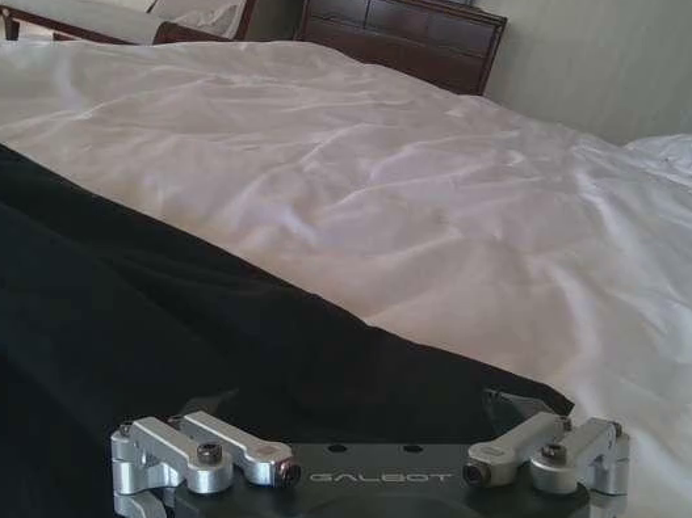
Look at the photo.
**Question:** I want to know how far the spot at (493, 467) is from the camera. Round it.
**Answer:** 0.12 m.

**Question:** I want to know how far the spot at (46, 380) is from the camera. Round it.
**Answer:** 0.21 m.

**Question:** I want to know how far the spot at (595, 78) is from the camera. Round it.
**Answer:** 3.21 m.

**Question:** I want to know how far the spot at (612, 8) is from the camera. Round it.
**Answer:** 3.06 m.

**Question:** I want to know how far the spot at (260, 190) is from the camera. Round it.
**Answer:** 0.47 m.

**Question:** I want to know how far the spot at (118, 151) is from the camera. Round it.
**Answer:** 0.48 m.

